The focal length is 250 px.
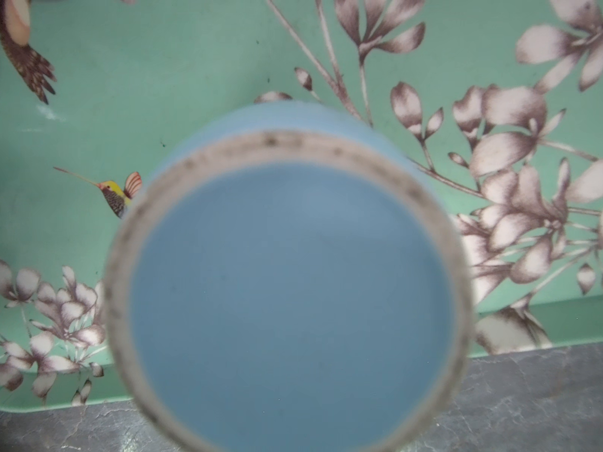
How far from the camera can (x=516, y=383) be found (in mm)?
179

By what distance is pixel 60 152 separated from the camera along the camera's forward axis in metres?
0.127

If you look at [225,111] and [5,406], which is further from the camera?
[5,406]

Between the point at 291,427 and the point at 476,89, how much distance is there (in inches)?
6.08

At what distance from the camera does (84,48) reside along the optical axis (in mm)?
116

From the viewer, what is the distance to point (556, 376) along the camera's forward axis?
17.9 cm

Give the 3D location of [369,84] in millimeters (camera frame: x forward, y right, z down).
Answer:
(127, 32, -65)

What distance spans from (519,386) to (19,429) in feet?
1.189

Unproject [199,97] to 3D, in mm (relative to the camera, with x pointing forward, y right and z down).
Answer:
(124, -52, -61)

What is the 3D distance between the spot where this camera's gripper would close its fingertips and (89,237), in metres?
0.131

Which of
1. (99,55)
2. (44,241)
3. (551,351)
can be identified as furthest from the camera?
(551,351)

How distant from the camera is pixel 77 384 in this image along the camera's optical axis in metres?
0.155

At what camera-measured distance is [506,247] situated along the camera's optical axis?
0.496 ft

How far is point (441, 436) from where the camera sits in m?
0.188

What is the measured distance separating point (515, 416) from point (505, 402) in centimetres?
1.3

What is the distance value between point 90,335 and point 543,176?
27.9cm

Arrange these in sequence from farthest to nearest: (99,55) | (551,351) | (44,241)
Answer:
(551,351), (44,241), (99,55)

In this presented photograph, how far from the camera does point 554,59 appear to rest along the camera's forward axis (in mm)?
130

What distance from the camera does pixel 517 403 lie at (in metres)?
0.183

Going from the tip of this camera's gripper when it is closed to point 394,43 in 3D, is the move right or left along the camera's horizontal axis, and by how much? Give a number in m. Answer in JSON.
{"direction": "right", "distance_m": 0.054}

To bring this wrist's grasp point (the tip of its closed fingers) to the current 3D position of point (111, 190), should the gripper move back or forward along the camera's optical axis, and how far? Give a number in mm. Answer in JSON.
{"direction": "forward", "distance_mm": 38}

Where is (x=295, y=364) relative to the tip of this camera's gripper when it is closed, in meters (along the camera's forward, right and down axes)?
(-0.016, 0.008, -0.010)

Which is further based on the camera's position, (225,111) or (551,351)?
(551,351)

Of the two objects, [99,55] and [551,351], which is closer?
[99,55]

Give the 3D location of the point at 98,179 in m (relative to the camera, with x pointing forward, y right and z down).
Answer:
(0.131, -0.114, -0.025)

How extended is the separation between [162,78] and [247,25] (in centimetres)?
4.8

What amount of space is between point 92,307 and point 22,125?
10.5 cm
